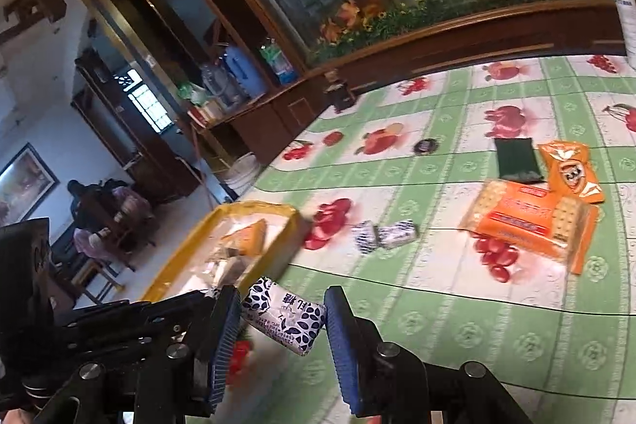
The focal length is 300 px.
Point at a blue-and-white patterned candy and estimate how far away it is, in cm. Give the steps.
Position in the image: (284, 316)
Edge pixels: (269, 337), (295, 294)
Size in the image = sqrt((295 - 269)^2 + (337 - 294)^2) = 50 px
Actual size: about 2.0 cm
Depth = focal length * actual size / size in the image = 300 * 2.0 / 50 = 12.0 cm
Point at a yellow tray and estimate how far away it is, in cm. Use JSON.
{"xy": [198, 244], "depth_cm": 47.1}
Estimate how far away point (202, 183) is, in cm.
390.1
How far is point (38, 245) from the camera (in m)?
0.145
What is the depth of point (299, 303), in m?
0.115
